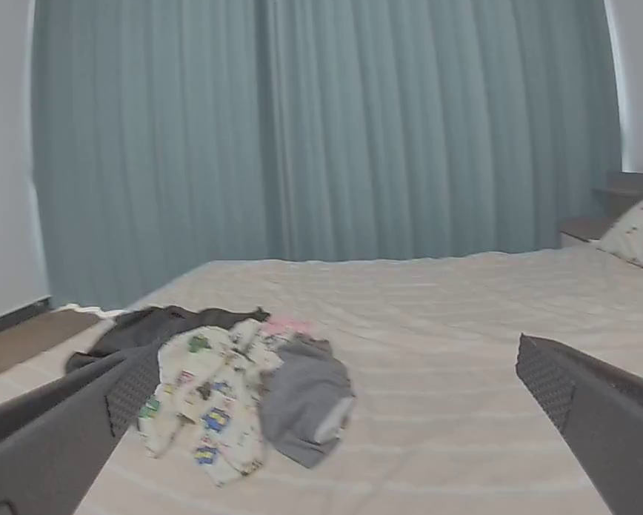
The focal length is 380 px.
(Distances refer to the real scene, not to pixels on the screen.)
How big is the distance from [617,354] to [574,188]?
4.258ft

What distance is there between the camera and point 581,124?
5.025 ft

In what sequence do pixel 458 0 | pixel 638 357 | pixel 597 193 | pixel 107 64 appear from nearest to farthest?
pixel 638 357, pixel 458 0, pixel 597 193, pixel 107 64

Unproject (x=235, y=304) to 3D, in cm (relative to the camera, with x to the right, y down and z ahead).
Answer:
(-26.0, 15.0, 118.7)

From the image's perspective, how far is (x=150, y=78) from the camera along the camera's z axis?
1.790 metres

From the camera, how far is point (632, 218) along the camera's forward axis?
1.140 metres

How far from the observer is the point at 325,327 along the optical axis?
988mm

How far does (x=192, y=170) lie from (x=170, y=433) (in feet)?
5.053

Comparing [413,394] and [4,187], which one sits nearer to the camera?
[413,394]

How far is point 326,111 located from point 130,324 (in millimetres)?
1299

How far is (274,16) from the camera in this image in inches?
62.26

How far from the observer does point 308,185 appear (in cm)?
179.7

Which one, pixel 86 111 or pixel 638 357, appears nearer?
pixel 638 357

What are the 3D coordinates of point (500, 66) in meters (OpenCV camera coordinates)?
(0.839, -0.844, 1.510)

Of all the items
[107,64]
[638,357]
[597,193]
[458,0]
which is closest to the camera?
[638,357]

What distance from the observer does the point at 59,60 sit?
1829mm

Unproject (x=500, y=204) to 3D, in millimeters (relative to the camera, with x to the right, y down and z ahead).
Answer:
(840, -219, 1691)

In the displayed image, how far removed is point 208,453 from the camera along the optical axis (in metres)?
0.576

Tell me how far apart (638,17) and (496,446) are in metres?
1.764

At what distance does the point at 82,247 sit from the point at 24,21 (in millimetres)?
1492

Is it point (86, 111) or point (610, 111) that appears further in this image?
point (86, 111)

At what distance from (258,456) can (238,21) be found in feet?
6.009

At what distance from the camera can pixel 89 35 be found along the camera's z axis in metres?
1.769
